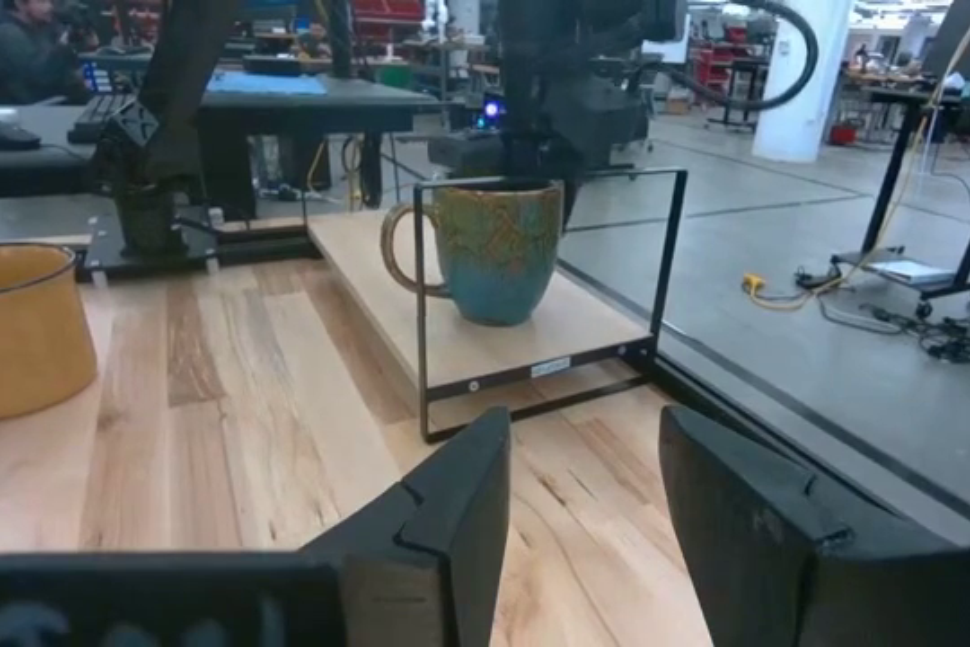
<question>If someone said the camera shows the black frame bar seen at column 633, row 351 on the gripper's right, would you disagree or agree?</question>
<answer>agree</answer>
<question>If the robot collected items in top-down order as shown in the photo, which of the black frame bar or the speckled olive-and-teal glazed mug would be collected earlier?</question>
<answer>the speckled olive-and-teal glazed mug</answer>
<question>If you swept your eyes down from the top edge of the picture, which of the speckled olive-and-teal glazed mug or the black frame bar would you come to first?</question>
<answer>the speckled olive-and-teal glazed mug</answer>
